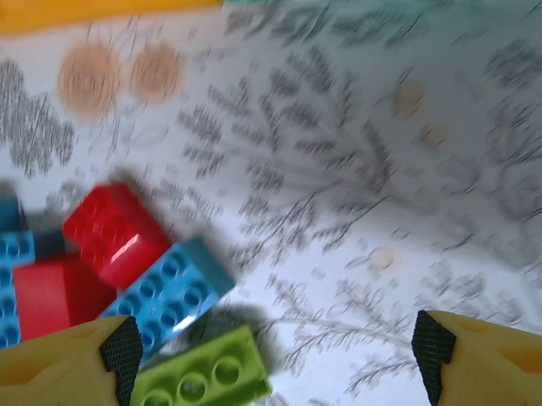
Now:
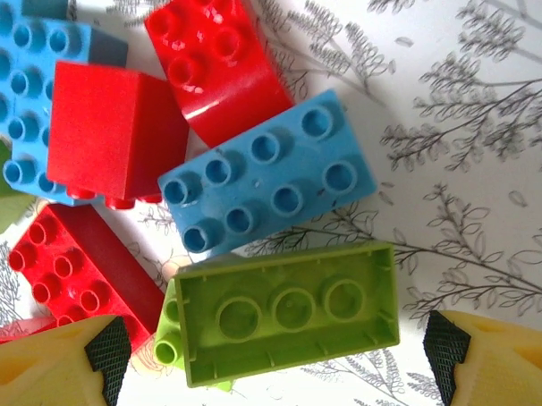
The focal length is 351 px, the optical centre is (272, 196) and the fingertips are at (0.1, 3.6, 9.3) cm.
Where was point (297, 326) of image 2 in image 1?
[197, 399]
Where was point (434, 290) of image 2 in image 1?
[293, 345]
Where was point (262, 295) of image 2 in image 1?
[170, 385]
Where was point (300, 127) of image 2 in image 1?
[161, 274]
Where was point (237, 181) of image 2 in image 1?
[138, 312]
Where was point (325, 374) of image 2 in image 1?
out of view
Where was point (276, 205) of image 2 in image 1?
[164, 323]
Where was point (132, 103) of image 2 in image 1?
[62, 283]
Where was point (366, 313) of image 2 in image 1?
[244, 376]
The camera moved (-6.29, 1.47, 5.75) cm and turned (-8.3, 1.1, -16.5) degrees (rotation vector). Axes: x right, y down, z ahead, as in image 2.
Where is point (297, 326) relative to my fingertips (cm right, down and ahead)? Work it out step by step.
Same point in image 1: (197, 399)
Lens distortion: small
Corrected for the turn = (197, 399) rotated by (8.3, -1.1, 16.5) degrees = (151, 309)
Parallax in x = 151 - 297 = -146 px
Pixels from centre = 151 - 272 = -121 px
Depth = (focal length * move right - pixels from centre * move ahead) / parallax = (351 * (-6.29) - (-121) * 5.75) / (-146) = (-2207.79 - (-695.75)) / (-146) = -1512.04 / (-146) = 10.4 cm
Right of the camera = (x - centre x) * depth / focal length = (297 - 272) * 10.4 / 351 = 0.7 cm
Down from the camera = (y - centre y) * depth / focal length = (326 - 196) * 10.4 / 351 = 3.9 cm
From the fingertips = (right, down, depth) - fingertips = (0.7, 3.9, 10.4) - (0.1, 3.6, 9.3) = (0.6, 0.3, 1.1) cm
Would the fingertips close on that exact spot? maybe
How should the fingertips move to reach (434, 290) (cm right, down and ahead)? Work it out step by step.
Same point in image 1: (293, 345)
Lens distortion: small
Corrected for the turn = (293, 345) rotated by (8.3, -1.1, 16.5) degrees = (251, 288)
Parallax in x = 251 - 434 = -183 px
Pixels from centre = 251 - 272 = -21 px
Depth = (focal length * move right - pixels from centre * move ahead) / parallax = (351 * (-6.29) - (-21) * 5.75) / (-183) = (-2207.79 - (-120.75)) / (-183) = -2087.04 / (-183) = 11.4 cm
Right of the camera = (x - centre x) * depth / focal length = (434 - 272) * 11.4 / 351 = 5.3 cm
Down from the camera = (y - centre y) * depth / focal length = (290 - 196) * 11.4 / 351 = 3.1 cm
From the fingertips = (right, down, depth) - fingertips = (5.3, 3.1, 11.4) - (0.1, 3.6, 9.3) = (5.2, -0.5, 2.1) cm
Would the fingertips close on that exact spot? no
